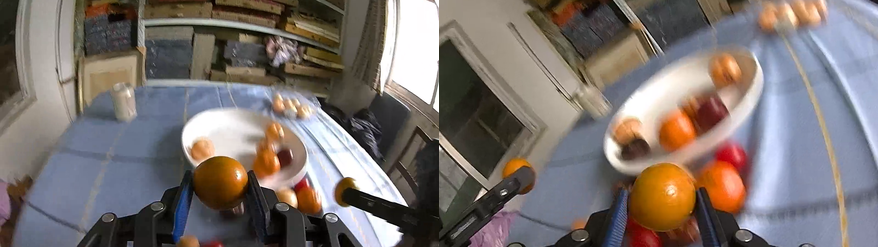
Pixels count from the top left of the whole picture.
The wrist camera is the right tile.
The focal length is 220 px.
### width of the brighter orange located at (664,196)?
Just about 3.5 cm.

